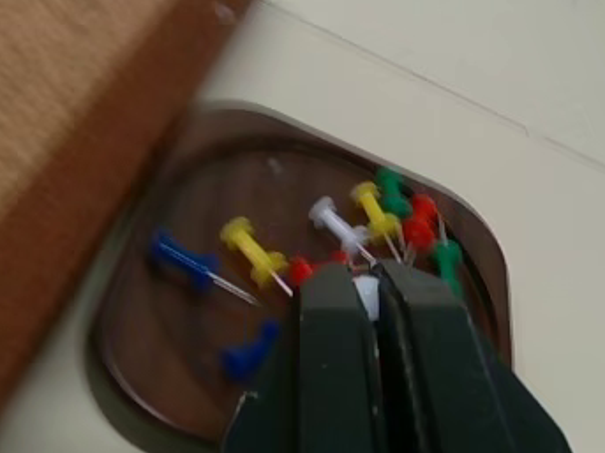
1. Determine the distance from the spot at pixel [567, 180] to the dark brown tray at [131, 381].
Just about 186 mm.
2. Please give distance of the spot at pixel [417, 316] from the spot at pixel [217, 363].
Straight line: 67 mm.
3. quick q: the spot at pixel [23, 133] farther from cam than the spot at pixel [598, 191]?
no
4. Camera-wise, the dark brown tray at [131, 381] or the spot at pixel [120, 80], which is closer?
I'd say the dark brown tray at [131, 381].
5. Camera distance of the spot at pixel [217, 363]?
It's roughly 134 mm from the lens.
